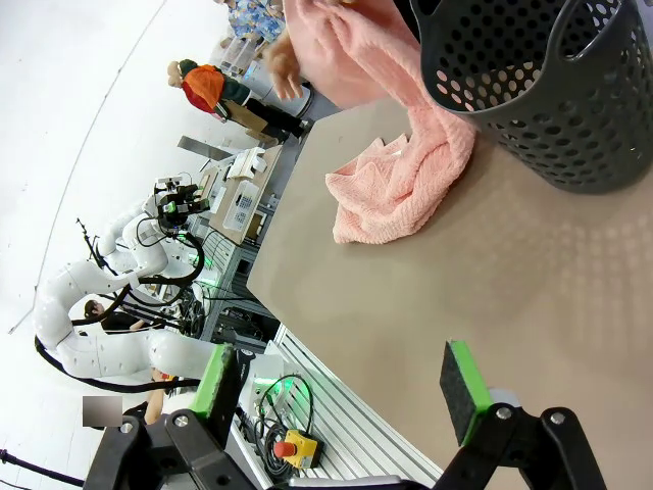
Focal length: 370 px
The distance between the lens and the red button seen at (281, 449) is 0.75 meters.
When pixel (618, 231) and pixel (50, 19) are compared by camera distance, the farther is pixel (50, 19).
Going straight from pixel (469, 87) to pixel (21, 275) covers 3.73 meters.
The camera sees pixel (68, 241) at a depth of 2.79 meters.
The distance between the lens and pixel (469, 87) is 0.38 meters.
